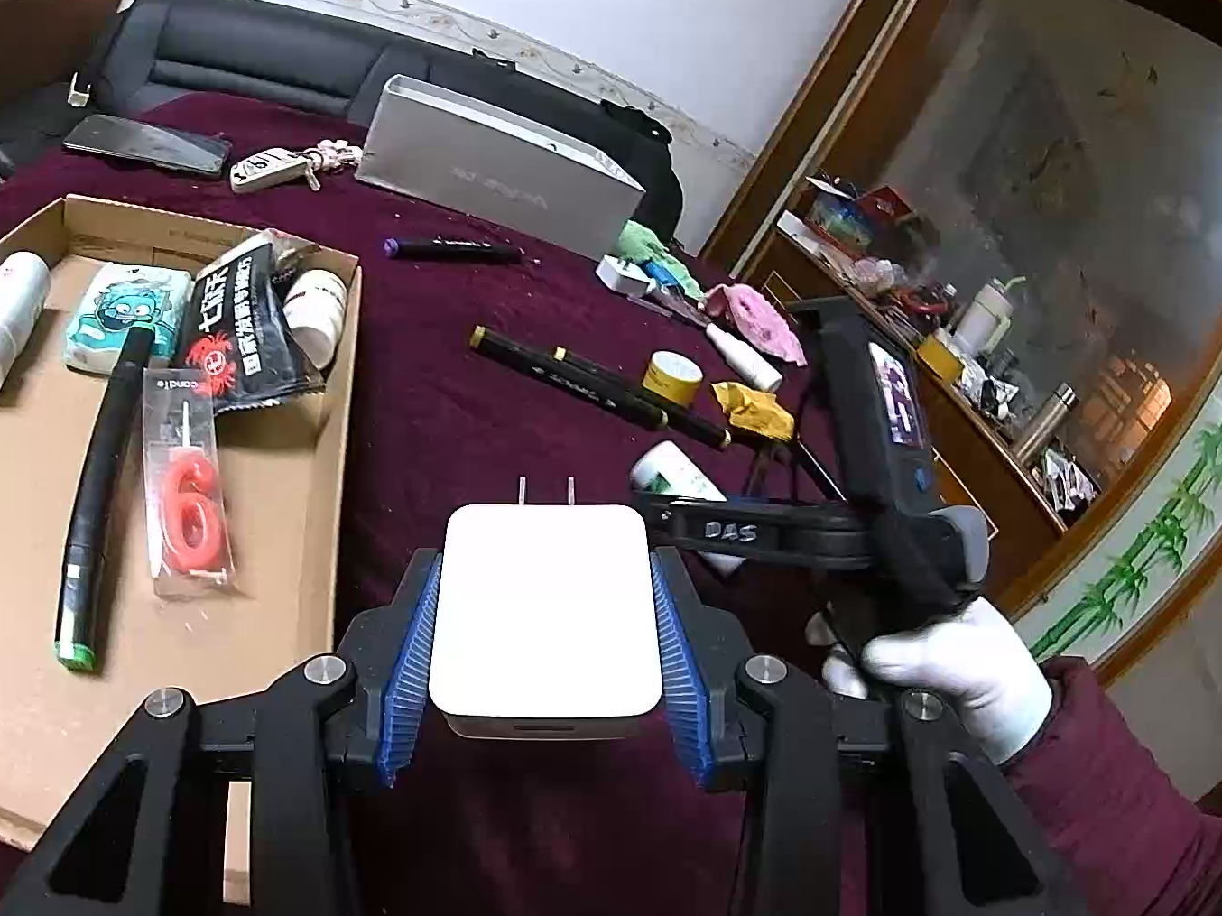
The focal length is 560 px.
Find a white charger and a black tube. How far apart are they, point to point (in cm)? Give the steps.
White charger: at (544, 609), depth ≈ 9.7 cm
Black tube: at (102, 465), depth ≈ 14.3 cm
Gap in the image plane ≈ 14.9 cm
Depth gap = 14.3 − 9.7 = 4.6 cm
Distance = √(gap in the image plane² + depth gap²) = √(14.9² + 4.6²) = 15.6 cm
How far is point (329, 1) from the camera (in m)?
1.19
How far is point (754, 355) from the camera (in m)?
0.54
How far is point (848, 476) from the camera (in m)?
0.17
